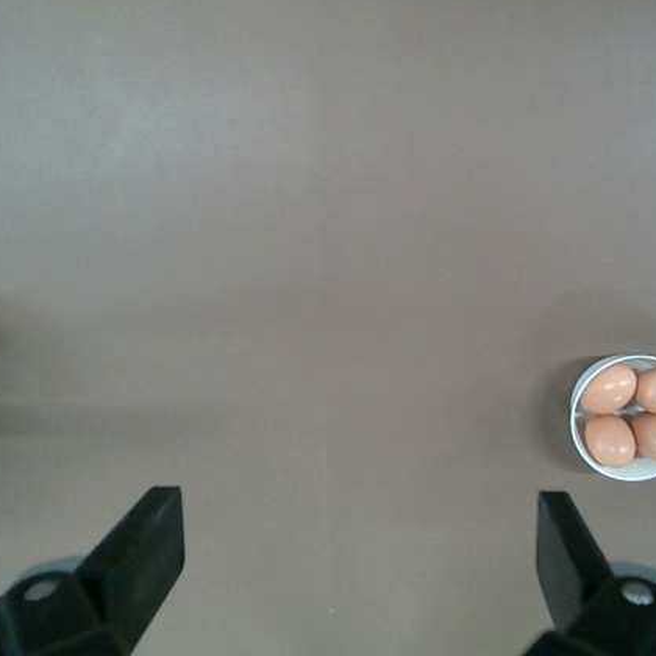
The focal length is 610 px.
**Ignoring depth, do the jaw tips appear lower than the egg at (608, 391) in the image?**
Yes

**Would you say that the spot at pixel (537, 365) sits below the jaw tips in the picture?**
No

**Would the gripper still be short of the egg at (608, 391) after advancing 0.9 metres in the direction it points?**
No

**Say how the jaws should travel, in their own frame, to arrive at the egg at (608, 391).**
Right by 0.196 metres / down by 0.080 metres / forward by 0.368 metres

